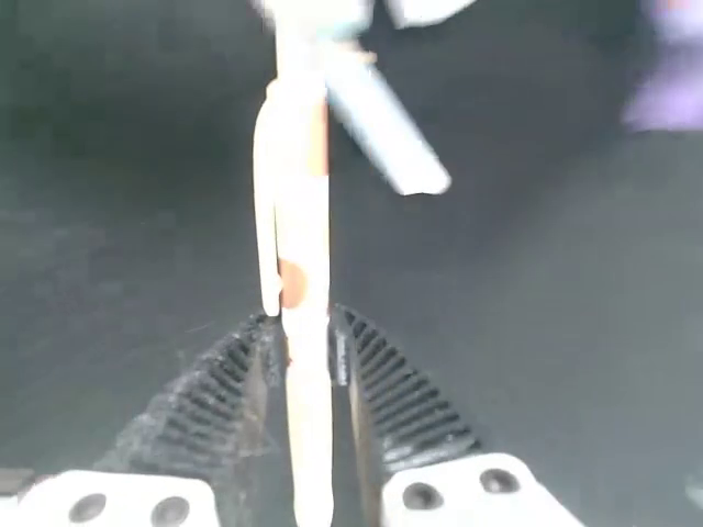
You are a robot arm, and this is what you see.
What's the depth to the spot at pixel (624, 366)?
approx. 10 inches

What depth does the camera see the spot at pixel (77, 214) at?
approx. 7 inches

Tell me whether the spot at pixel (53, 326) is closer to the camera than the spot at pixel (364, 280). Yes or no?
yes

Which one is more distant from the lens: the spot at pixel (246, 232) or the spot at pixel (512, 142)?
the spot at pixel (512, 142)

